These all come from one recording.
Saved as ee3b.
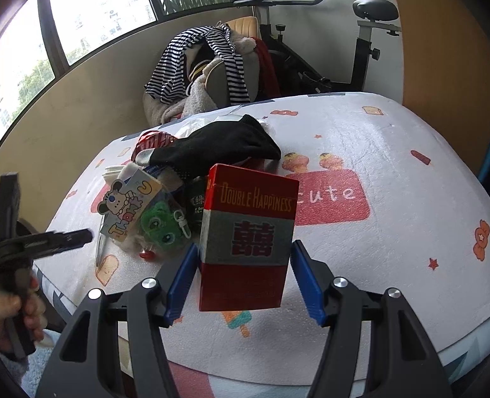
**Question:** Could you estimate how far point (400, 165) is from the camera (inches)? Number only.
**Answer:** 7.6

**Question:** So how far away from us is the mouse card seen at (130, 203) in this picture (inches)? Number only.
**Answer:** 6.6

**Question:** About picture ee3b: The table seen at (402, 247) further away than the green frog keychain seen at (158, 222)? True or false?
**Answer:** False

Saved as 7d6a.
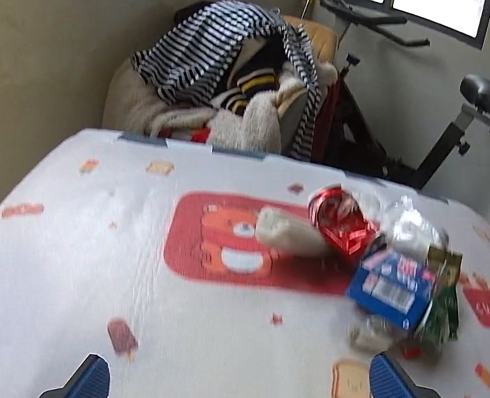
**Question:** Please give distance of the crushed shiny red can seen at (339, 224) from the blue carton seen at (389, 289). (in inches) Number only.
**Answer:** 4.7

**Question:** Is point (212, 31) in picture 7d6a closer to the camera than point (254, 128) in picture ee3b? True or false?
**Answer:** False

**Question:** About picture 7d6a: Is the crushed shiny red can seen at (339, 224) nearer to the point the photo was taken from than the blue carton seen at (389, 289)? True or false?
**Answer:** False

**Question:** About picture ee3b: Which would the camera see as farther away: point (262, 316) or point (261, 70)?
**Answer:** point (261, 70)

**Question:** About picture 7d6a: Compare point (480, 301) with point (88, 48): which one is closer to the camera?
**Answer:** point (480, 301)

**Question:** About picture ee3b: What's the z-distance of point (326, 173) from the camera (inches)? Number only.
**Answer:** 8.6

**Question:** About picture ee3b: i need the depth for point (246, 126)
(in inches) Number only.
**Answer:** 8.9

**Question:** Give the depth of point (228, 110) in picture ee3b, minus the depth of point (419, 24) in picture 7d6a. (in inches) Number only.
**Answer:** -25.6

